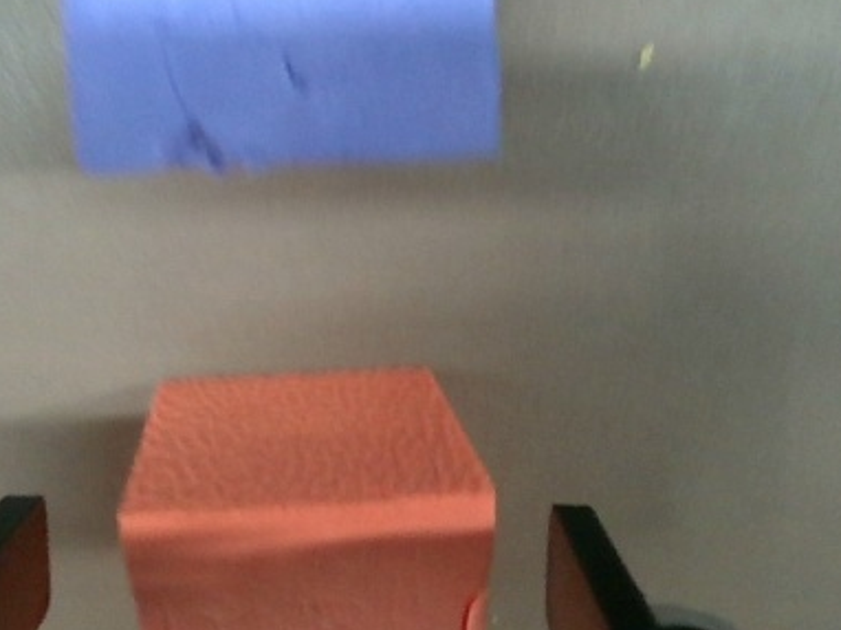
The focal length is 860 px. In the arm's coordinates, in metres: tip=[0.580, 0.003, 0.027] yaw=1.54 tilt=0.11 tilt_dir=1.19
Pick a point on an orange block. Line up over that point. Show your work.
Orange block: at (309, 516)
Going straight down, the gripper lands at: (299, 552)
Offset right in the picture ≈ 0.001 m
Offset up in the picture ≈ 0.020 m
Picture right, in the arm's axes = (cos(yaw), sin(yaw)) = (cos(1.54), sin(1.54)) = (0.031, 1.000)
Picture up, in the arm's axes = (-sin(yaw), cos(yaw)) = (-1.000, 0.031)
Move = offset right × picture right + offset up × picture up = 0.001 × (0.031, 1.000) + 0.020 × (-1.000, 0.031) = (-0.020, 0.002) m
New position = tip + move = (0.580, 0.003) + (-0.020, 0.002) = (0.560, 0.005) m
Length of the move = √((-0.020)² + 0.002²) = 0.02010 m
Lined up before the move (within 0.02 m)? 0.02010 ≥ 0.02, so no
